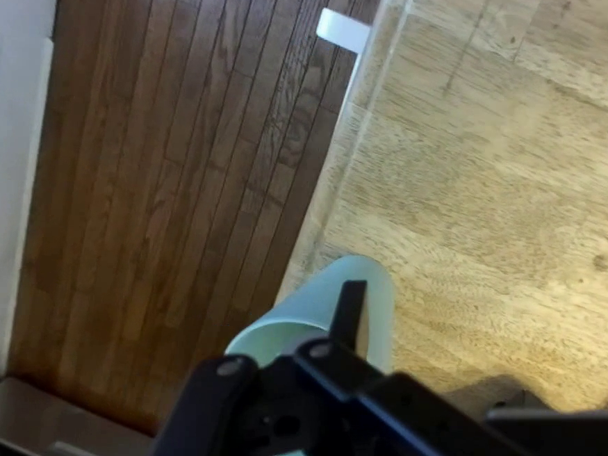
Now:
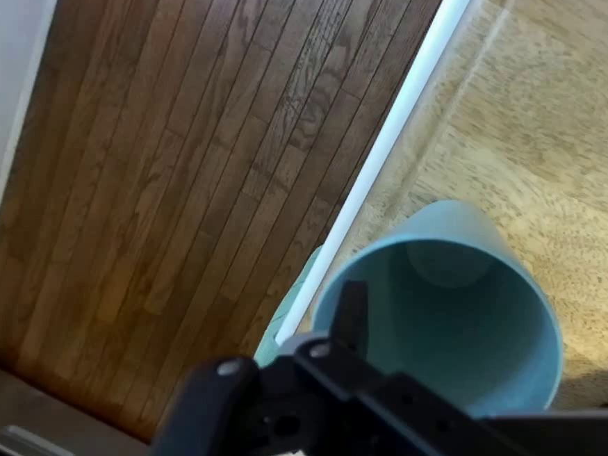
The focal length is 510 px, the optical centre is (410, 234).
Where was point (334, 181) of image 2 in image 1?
hidden
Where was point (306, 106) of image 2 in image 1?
[289, 125]
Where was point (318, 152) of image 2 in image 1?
[306, 168]
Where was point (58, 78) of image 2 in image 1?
[62, 122]
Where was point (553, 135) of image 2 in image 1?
[420, 201]
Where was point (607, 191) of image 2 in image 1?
[469, 240]
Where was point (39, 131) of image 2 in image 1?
[51, 171]
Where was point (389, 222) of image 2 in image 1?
[309, 275]
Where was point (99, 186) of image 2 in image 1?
[111, 217]
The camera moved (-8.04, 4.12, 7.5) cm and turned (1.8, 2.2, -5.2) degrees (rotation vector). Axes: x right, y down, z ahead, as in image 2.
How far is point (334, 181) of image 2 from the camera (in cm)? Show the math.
Same point in image 1: hidden, so can't triangulate
Depth by eye ≈ 120.9 cm
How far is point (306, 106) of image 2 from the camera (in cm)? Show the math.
Same point in image 1: (289, 125)
Lens distortion: small
Corrected for the turn = (289, 125) rotated by (-1.8, -2.2, 5.2) degrees = (279, 129)
Parallax in x = 279 − 306 = -27 px
Pixels from centre = 279 − 410 = -131 px
Depth = (focal length × move right − pixels from centre × move ahead) ÷ parallax = (510 × (-8.04) − (-131) × 7.5) ÷ (-27) = (-4100.4 − (-982.5)) ÷ (-27) = -3117.9 ÷ (-27) = 115.5 cm
